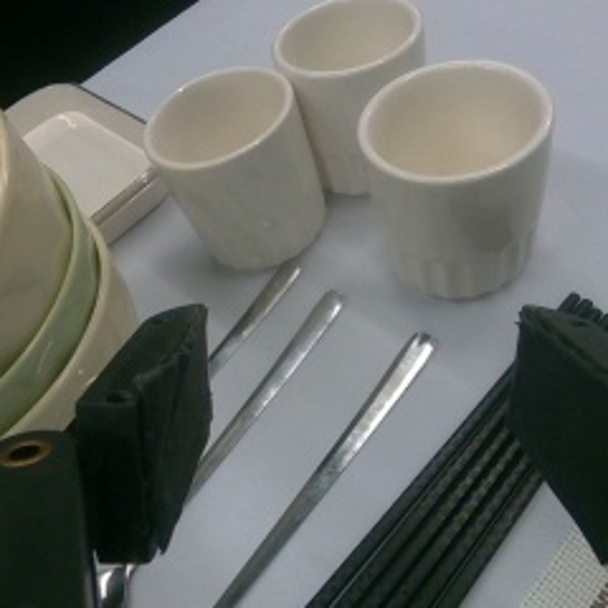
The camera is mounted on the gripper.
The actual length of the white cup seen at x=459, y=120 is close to 8.7 cm.
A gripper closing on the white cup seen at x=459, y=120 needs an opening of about 5.6 cm.
